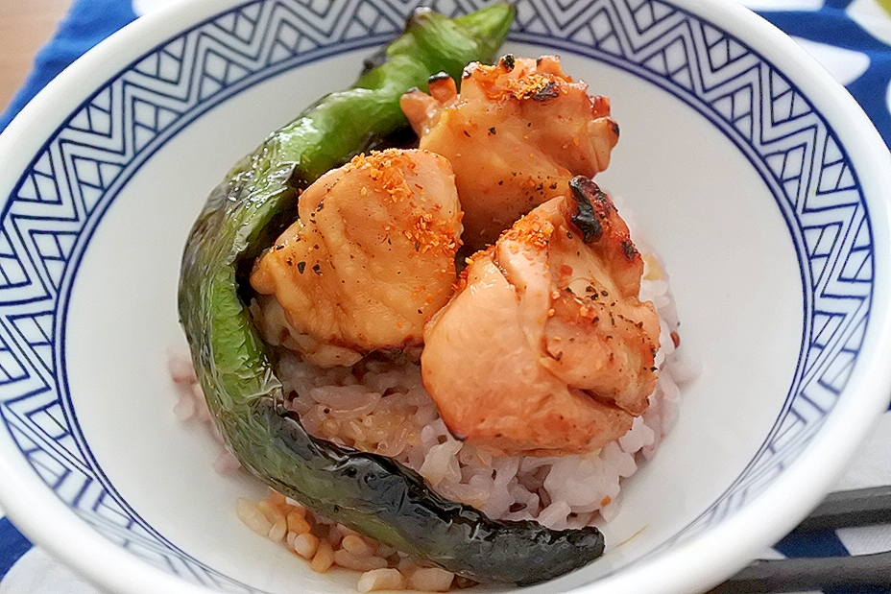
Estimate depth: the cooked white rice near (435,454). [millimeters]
It's about 196 mm away.
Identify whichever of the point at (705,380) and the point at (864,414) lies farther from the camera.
I'd go with the point at (705,380).
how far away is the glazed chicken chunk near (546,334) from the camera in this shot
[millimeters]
It's about 173 mm away.
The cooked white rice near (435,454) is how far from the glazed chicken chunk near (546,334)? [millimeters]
Around 35 mm.
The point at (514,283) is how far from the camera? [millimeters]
The point at (514,283) sits about 175 mm away.
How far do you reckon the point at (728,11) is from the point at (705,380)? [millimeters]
I'd say 66 mm.
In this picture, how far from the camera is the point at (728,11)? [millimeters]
Depth: 217 mm.
